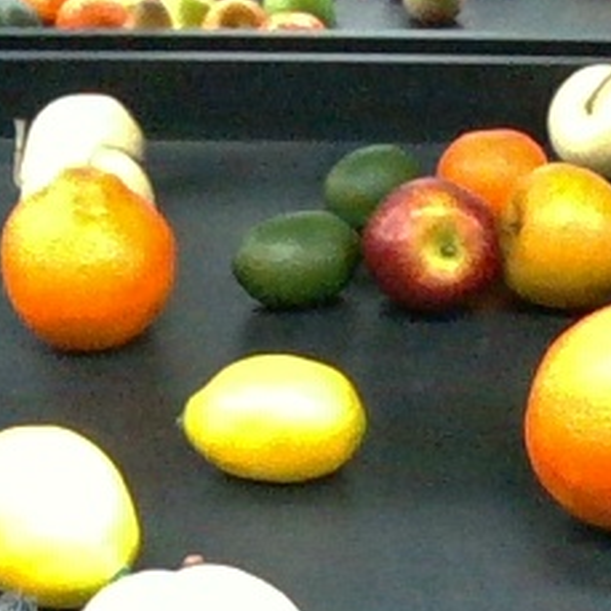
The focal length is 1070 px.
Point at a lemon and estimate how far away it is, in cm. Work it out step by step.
Pixel: (273, 420)
Endpoints: (180, 420), (366, 420)
Span in the image = 366 - 180 = 186 px
Actual span ≈ 8.9 cm
Distance = focal length * actual span / span in the image = 1070 * 8.9 / 186 = 51.2 cm
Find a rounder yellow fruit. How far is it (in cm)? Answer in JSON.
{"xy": [41, 516], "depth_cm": 41.6}
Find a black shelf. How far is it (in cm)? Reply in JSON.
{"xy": [406, 601], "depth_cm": 43.4}
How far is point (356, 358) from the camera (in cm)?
61.4
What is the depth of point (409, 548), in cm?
46.3
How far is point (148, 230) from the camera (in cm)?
61.0
